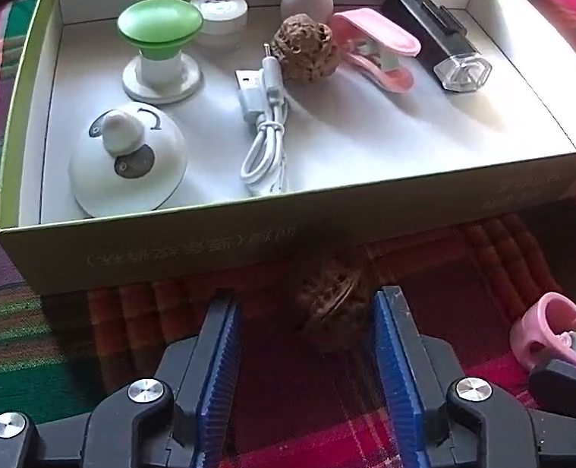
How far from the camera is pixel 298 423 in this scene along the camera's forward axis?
0.123 m

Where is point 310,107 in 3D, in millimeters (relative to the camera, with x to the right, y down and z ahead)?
(9, -51, 186)

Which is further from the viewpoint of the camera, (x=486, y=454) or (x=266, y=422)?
(x=266, y=422)

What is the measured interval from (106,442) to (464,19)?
10.90 inches

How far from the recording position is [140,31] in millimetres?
152

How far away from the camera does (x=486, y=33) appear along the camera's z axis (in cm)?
24.2

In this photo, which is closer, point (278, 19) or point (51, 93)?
point (51, 93)

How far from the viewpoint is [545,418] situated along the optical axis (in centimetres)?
7.4

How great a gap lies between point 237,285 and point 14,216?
0.069 m

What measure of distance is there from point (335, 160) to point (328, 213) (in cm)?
4.9

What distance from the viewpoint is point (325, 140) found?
0.178 metres

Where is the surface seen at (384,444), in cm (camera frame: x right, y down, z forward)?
(2.7, 6.0, 12.2)

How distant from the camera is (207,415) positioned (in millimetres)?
79

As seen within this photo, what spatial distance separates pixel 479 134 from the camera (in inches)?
7.59

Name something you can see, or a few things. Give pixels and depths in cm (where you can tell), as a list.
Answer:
- black bike light (437,38): 19.7 cm
- pink clip (380,49): 18.8 cm
- shallow green cardboard box (232,251): 13.4 cm
- coiled white cable (266,129)
- loose walnut (335,300): 11.9 cm
- white dome (127,163): 13.4 cm

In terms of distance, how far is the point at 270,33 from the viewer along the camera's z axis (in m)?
0.209

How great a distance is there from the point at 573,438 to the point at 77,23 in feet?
0.807

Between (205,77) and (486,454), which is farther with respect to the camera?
(205,77)
